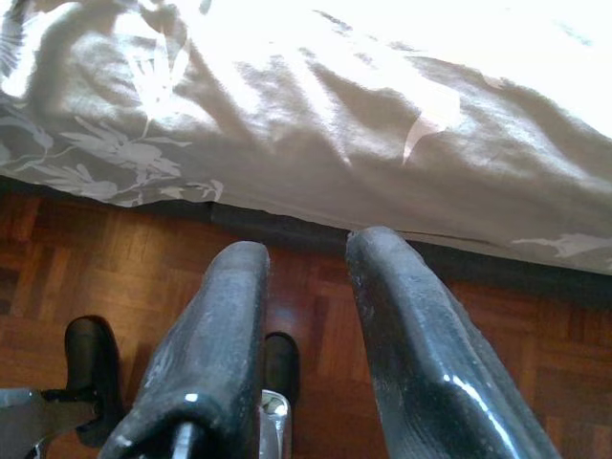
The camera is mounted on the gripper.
If I'm looking through this camera, how far away is the surface at <382, 52>? Answer: 0.243 meters
I'm trying to tell which is farther from the camera, the surface at <11, 345> or the surface at <314, 52>. Answer: The surface at <11, 345>
Distance from the surface at <382, 52> to the surface at <439, 30>? Answer: 0.039 meters
Could you check which is nearer to the camera, the surface at <439, 30> or the surface at <430, 175>? Answer: The surface at <439, 30>
How far away from the viewer does the surface at <515, 27> sit? Answer: 0.241 meters
